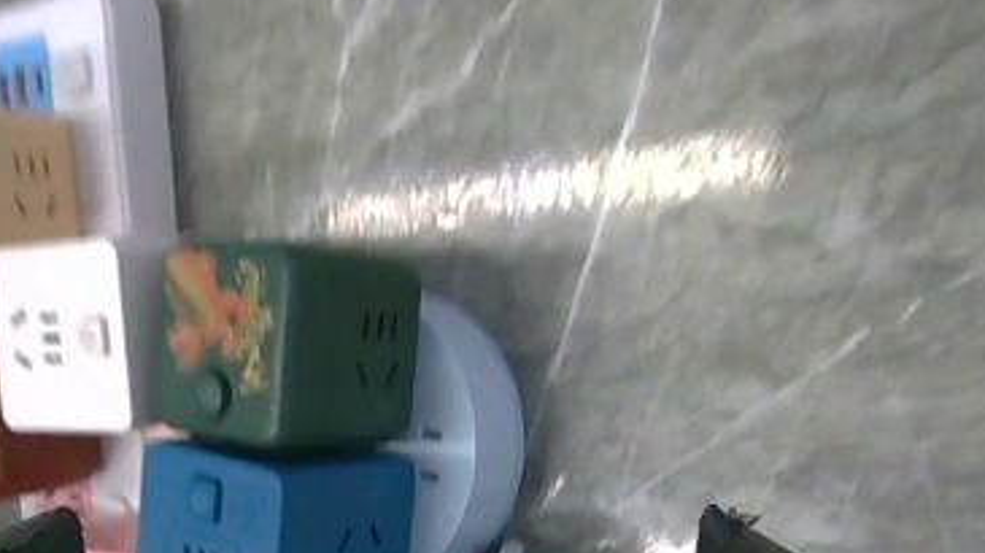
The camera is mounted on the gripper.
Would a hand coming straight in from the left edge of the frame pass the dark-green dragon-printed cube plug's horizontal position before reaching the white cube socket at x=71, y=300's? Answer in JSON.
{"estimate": "no"}
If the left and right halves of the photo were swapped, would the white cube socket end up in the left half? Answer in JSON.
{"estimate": "no"}
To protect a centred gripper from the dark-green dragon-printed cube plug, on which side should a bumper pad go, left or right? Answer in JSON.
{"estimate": "left"}
